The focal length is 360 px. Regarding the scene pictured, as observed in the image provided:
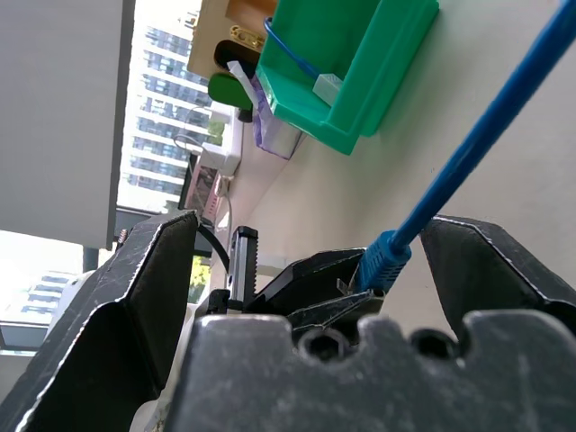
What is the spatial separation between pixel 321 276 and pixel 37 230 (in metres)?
1.236

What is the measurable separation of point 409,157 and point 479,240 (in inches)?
6.58

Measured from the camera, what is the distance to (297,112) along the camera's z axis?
0.844 ft

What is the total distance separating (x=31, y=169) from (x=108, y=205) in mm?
220

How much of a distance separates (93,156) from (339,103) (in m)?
0.931

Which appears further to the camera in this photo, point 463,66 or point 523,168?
point 463,66

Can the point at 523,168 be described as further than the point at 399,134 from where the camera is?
No

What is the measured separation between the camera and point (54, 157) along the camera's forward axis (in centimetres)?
96.4

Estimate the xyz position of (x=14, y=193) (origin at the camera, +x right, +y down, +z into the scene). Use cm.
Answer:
(-76.4, -6.4, 100.0)

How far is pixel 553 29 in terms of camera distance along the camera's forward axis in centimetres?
5.6

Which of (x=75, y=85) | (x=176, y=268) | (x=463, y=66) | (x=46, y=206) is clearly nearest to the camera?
(x=176, y=268)

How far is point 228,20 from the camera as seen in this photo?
0.450 meters

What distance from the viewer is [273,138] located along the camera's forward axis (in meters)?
0.422

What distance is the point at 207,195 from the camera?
37.57 inches

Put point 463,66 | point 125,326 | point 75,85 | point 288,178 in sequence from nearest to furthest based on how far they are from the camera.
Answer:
1. point 125,326
2. point 463,66
3. point 288,178
4. point 75,85

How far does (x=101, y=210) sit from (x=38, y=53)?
457 mm

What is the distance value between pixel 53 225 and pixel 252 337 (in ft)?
4.143

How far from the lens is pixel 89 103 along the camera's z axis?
897 mm

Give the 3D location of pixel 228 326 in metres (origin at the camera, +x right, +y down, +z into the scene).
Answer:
(-0.008, 0.016, 0.053)

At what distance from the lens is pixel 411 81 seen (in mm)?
248

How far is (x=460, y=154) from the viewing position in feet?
0.218

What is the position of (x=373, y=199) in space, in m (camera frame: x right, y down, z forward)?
(0.066, -0.012, 0.263)

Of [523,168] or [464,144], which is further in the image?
[523,168]
